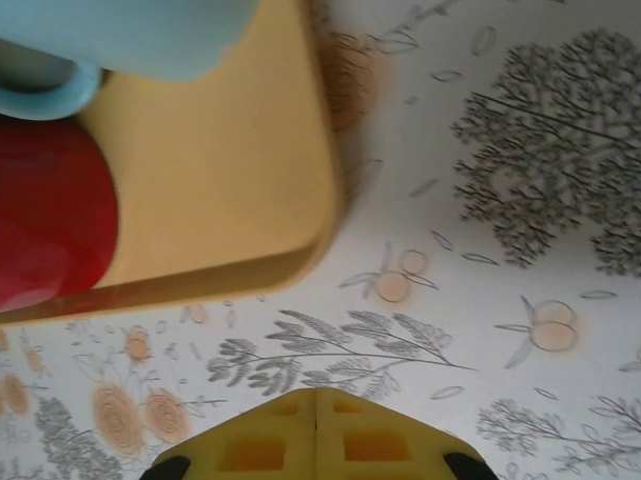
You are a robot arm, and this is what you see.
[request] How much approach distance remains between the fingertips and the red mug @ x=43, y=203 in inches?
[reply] 3.4 in
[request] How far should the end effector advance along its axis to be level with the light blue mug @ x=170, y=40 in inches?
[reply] 2.9 in
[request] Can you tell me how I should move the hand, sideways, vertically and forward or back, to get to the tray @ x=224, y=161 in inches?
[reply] 1.3 in left, 1.4 in up, 3.4 in forward
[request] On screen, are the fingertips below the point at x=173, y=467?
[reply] no
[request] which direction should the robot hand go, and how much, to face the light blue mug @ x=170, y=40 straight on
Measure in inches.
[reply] 1.7 in left, 3.1 in up
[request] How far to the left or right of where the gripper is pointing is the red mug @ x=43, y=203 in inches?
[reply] 4.2 in left
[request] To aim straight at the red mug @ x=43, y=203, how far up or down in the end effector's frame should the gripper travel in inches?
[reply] 0.8 in up
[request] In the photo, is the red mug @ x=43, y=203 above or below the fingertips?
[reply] above
